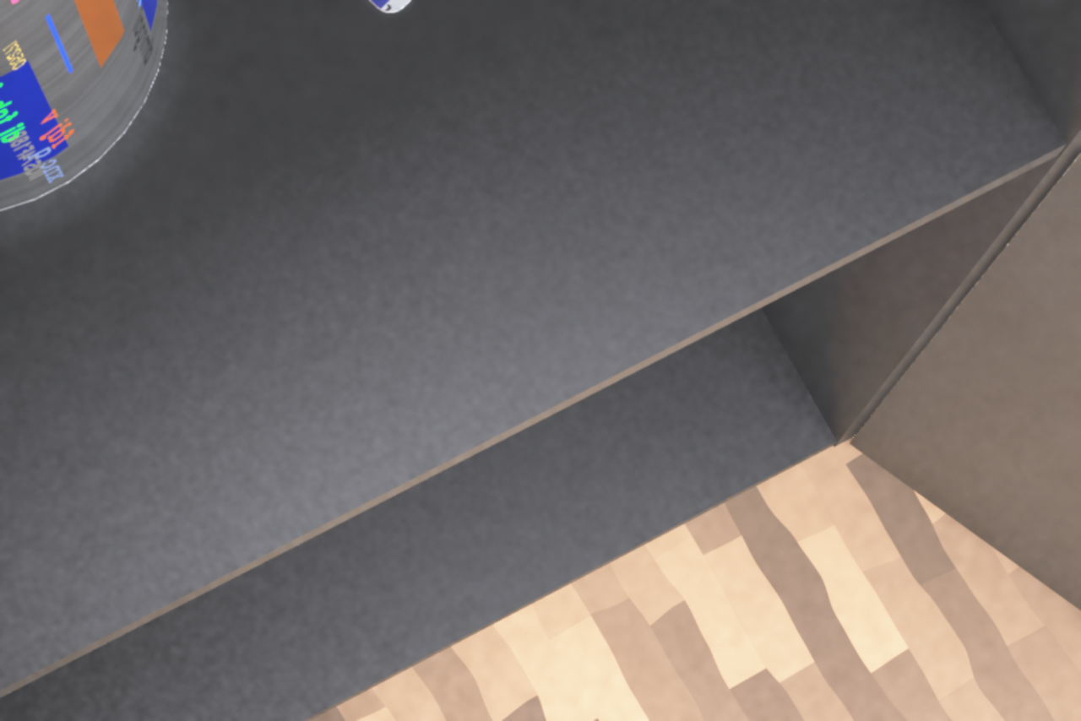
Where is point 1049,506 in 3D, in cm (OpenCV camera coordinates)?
(13.0, 3.7, 61.6)

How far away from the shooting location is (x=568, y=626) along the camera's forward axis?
67.3 cm

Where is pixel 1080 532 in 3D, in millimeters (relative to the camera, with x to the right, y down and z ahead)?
(139, 44, 618)

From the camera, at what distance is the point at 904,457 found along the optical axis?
662 mm

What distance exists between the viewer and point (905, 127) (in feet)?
1.408

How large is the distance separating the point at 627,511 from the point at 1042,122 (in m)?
0.267

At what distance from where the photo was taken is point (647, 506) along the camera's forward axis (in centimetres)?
67.5

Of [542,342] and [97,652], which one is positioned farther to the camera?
[97,652]

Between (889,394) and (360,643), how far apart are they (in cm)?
16.1

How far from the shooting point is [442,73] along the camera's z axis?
0.428 metres

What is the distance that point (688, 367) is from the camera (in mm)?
685

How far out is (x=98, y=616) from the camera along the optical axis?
40.3 cm

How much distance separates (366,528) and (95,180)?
0.264m

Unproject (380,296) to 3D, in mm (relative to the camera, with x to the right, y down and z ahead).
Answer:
(-28, -11, 418)

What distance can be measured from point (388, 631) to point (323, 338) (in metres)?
0.261

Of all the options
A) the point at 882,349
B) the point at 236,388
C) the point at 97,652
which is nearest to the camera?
the point at 236,388

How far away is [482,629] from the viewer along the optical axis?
67.1 cm

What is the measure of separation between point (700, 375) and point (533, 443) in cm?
5.2

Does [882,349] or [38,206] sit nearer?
[38,206]

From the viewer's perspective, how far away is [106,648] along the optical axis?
66.0 cm

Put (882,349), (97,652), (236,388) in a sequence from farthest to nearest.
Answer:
(97,652)
(882,349)
(236,388)

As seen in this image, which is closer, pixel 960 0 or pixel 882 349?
pixel 960 0

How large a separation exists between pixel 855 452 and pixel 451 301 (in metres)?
0.292
